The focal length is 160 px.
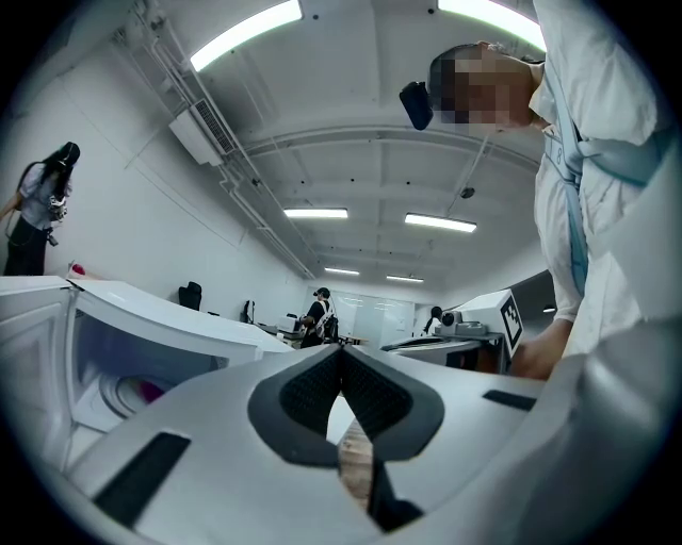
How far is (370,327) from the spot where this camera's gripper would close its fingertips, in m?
5.53

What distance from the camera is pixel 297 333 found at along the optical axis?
2.75 meters

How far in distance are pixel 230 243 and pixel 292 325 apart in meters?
2.18

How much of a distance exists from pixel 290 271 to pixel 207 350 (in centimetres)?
547.0

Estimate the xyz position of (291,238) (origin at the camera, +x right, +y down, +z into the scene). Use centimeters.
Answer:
(-157.1, -99.9, 487.4)

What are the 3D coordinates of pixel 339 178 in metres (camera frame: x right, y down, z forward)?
(-0.041, -1.809, 2.886)

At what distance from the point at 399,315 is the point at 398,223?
3.09m

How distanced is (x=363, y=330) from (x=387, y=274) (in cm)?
219.5

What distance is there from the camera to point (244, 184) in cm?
272.0

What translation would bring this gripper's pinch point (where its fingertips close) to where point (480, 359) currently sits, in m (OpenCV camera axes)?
(0.144, 0.044, 0.021)

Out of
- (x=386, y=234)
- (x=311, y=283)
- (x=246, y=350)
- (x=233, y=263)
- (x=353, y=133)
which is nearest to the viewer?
(x=246, y=350)

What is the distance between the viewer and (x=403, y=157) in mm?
2163

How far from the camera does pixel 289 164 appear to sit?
2.66 metres

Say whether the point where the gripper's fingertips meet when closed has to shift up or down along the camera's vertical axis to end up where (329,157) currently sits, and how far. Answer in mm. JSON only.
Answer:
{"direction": "up", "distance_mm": 2024}

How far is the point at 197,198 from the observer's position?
6.860 ft

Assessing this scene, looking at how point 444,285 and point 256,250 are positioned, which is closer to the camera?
point 256,250

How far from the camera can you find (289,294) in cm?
552.0

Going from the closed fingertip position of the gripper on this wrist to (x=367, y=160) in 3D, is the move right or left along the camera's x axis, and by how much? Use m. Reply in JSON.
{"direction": "right", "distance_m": 0.421}

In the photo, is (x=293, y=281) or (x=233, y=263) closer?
(x=233, y=263)

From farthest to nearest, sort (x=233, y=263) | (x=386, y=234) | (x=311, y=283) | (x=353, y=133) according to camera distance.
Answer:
(x=311, y=283) → (x=386, y=234) → (x=233, y=263) → (x=353, y=133)

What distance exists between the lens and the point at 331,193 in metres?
3.26

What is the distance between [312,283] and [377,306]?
8.420ft

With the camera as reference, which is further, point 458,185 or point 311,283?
point 311,283

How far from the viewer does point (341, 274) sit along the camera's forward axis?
19.784 ft

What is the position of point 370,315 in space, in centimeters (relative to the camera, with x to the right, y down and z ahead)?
(98.8, 154.8, 535.8)

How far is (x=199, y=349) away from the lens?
8.00 inches

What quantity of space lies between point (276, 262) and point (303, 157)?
3101 millimetres
